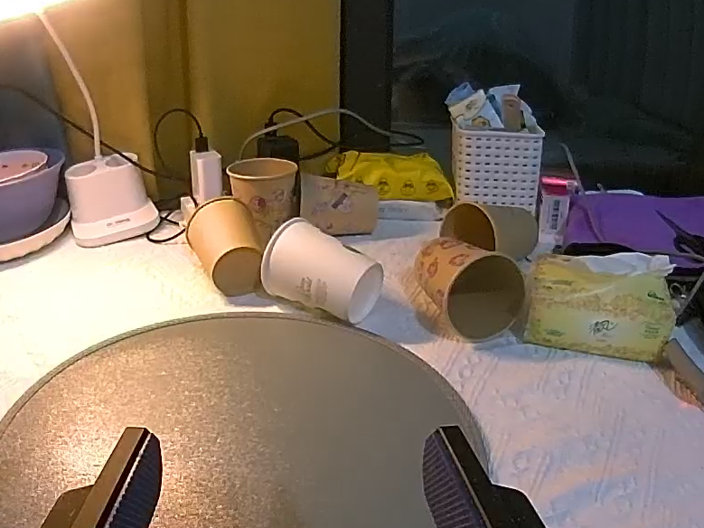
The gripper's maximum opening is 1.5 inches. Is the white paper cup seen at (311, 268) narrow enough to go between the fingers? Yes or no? no
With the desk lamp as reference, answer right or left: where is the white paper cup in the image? right
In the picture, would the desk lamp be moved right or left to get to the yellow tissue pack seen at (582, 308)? right
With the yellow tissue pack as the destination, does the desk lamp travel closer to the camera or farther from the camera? closer
